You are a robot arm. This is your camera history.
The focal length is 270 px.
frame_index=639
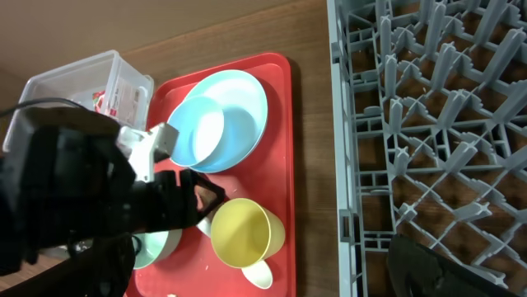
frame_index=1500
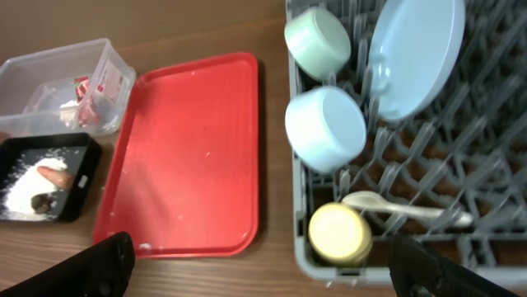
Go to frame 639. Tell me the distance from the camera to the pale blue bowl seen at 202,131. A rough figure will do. Maybe 44 centimetres.
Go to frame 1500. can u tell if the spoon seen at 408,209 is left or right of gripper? Right, as far as I can tell.
